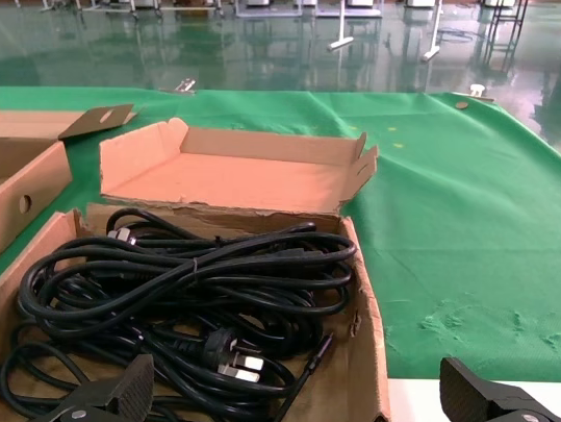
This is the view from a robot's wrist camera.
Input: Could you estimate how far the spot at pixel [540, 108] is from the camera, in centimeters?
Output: approximately 237.8 centimeters
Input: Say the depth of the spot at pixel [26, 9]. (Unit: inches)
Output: approximately 195.6 inches
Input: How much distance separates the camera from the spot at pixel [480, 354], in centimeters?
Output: approximately 27.8 centimeters
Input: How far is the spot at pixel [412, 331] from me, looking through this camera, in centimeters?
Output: approximately 29.6 centimeters
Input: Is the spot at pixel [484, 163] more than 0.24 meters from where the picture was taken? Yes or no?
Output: yes
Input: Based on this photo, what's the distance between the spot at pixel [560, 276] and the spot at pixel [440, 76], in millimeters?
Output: approximately 2845 millimeters
